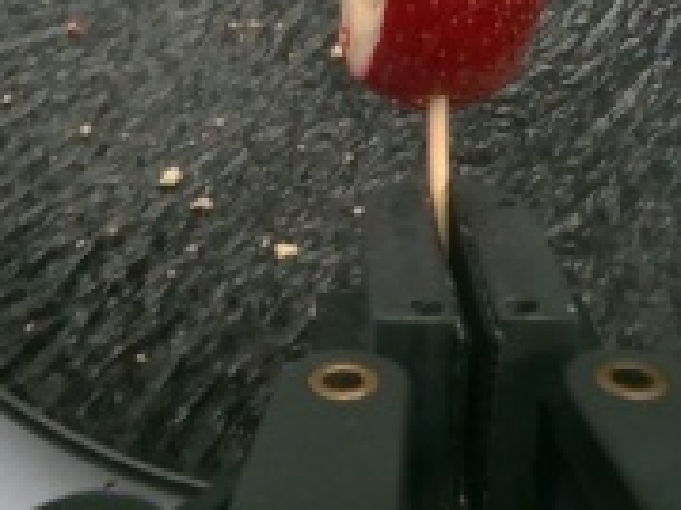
- Pixel (154, 401) and the black slate plate near (20, 146): distance (cm)?
- 6.5 centimeters.
- Quick one: depth of the black slate plate near (20, 146) (cm)?
- 16.9 centimeters.
- How far does the camera sit from pixel (424, 9) (cm)?
- 9.1 centimeters.
- Give me the direct distance from pixel (447, 283) to pixel (424, 9). Measure in cm.
- 3.1 centimeters.
- Which is the more distant of pixel (241, 367) and pixel (241, 165)?
- Pixel (241, 165).
- Camera-to-pixel (473, 135) range (cm)?
- 20.1 centimeters.
